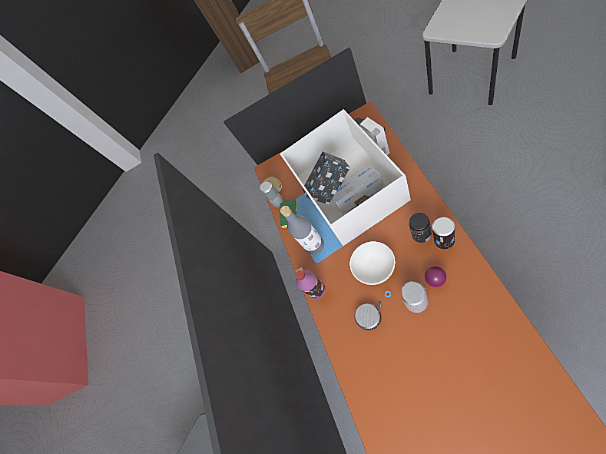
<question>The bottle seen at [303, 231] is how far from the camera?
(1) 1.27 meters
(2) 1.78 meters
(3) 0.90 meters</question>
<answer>1</answer>
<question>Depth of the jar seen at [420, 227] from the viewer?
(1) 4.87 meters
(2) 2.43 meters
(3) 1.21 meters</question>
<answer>3</answer>
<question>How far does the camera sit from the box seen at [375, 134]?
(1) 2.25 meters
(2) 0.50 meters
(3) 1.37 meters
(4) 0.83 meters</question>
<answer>3</answer>
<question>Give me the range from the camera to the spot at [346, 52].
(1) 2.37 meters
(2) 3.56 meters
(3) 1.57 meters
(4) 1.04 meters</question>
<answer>3</answer>
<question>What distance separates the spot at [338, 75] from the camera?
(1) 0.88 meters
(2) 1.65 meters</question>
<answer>2</answer>
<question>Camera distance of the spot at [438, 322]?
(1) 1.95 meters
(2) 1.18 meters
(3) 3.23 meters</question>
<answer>2</answer>
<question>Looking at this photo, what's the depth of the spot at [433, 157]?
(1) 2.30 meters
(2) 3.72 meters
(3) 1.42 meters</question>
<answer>1</answer>
